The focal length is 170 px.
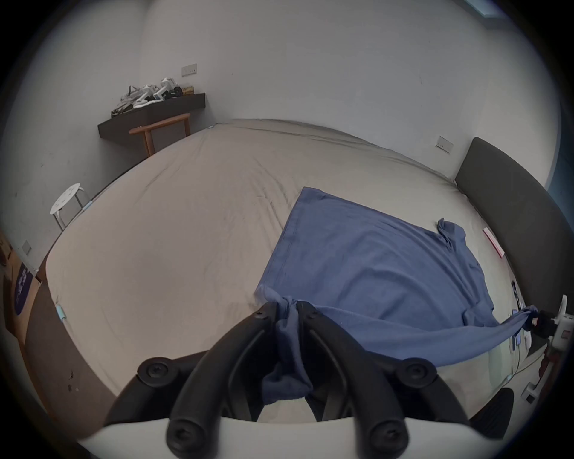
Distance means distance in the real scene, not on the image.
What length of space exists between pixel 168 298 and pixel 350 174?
0.641 metres

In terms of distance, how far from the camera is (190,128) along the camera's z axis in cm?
125.3

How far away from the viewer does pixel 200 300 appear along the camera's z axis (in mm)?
220

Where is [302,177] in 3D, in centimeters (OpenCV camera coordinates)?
(4.7, -16.6, 51.2)

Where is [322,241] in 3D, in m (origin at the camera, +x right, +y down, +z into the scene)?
(0.070, 0.023, 0.331)

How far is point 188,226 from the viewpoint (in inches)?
12.51

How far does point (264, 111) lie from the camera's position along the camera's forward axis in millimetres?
1088

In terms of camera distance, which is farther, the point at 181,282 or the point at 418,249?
the point at 418,249

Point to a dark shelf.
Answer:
(155, 115)

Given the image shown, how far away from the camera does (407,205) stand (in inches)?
19.49

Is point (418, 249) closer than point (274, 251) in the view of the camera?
No

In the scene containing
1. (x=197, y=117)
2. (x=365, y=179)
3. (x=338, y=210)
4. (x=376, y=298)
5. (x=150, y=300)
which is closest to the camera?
(x=150, y=300)

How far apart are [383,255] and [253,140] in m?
0.729

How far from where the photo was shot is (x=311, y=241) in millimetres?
329

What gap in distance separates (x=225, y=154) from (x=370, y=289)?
64.4cm

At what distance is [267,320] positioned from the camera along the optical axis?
3.25 inches

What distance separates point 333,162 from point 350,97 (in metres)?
0.739

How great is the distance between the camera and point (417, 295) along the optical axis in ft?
0.841
